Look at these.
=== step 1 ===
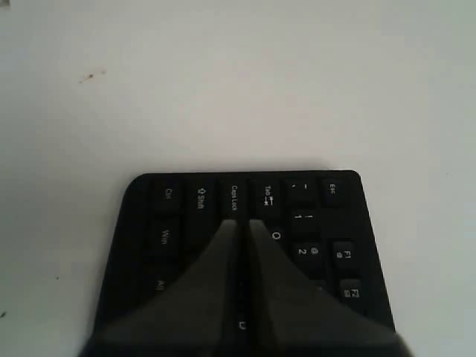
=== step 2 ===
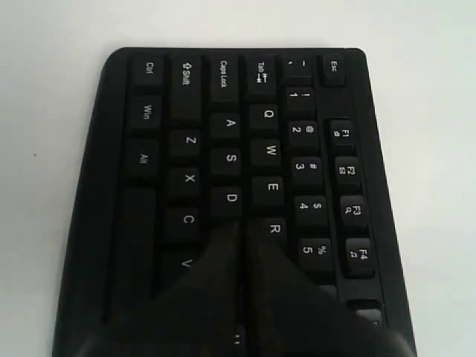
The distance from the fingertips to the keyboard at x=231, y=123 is 0.075 m.
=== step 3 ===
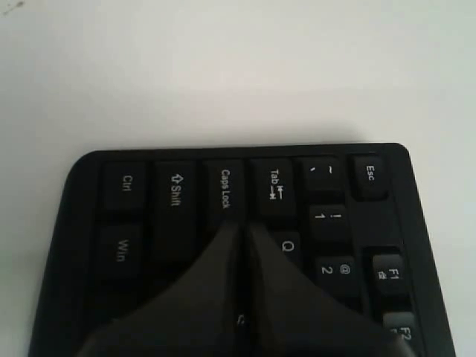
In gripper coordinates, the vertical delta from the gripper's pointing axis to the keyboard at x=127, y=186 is 0.018 m up.
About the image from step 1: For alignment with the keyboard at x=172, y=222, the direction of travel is left.
